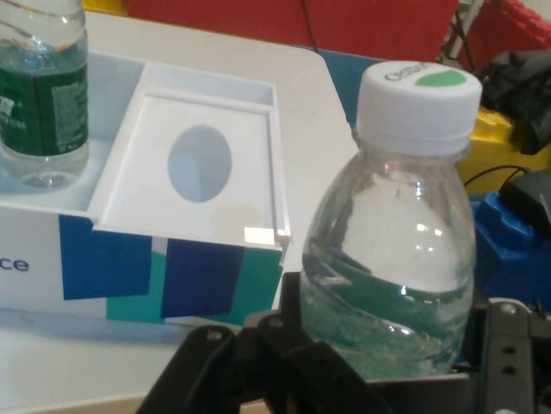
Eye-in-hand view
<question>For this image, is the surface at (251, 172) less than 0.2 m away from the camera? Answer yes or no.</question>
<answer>No</answer>
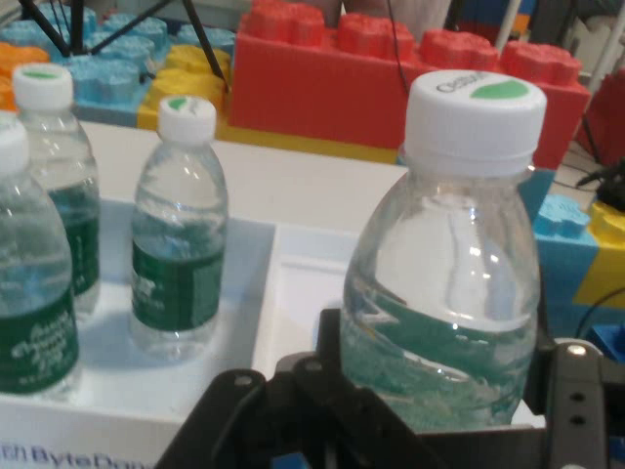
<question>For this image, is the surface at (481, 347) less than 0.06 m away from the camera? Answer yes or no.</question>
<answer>No</answer>
